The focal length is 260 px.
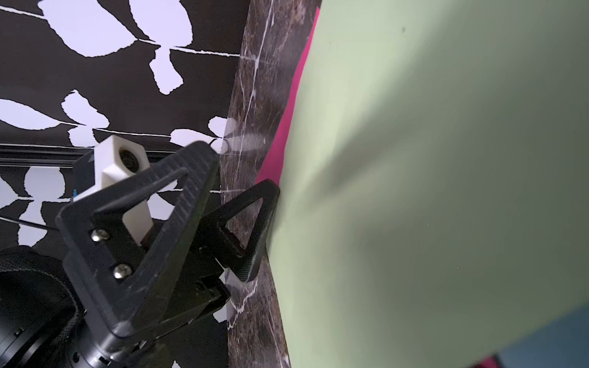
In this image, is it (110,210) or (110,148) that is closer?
(110,210)

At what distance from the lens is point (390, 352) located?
9.5cm

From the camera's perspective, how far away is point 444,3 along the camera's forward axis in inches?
3.07

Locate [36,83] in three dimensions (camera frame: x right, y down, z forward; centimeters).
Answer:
(-40.1, -14.6, 37.2)

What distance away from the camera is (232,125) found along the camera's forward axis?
42.1 cm

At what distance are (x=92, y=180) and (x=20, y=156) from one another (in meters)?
0.573

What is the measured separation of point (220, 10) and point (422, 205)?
1.175 feet

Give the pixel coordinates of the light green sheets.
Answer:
[464, 157]

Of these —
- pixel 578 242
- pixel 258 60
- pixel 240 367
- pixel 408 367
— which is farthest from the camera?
pixel 240 367

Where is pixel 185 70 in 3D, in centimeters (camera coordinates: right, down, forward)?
(-17.4, -16.8, 40.5)

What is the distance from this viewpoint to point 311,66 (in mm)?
156

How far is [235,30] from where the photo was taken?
14.34 inches

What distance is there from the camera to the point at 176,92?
1.439ft

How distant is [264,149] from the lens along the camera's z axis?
250mm

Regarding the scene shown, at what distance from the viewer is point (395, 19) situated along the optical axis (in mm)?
95

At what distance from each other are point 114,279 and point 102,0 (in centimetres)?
35.6

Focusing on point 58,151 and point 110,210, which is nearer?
point 110,210
